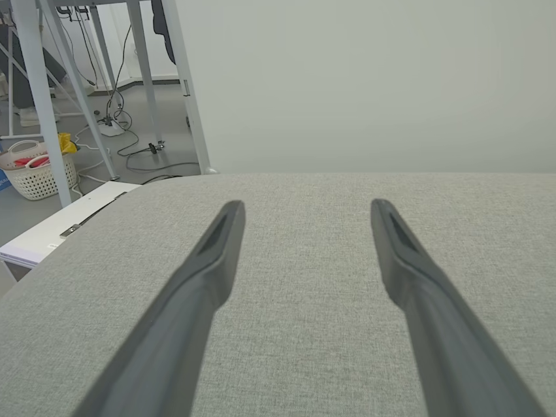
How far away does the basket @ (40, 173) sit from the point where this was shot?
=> 125.6 cm
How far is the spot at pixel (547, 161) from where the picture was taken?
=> 58.4 cm
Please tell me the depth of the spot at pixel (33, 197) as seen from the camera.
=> 131.6 cm
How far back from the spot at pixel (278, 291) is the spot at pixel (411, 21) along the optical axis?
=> 23.1 cm
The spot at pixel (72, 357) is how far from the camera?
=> 25.5 cm
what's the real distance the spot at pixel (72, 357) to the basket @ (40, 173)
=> 128.6 cm
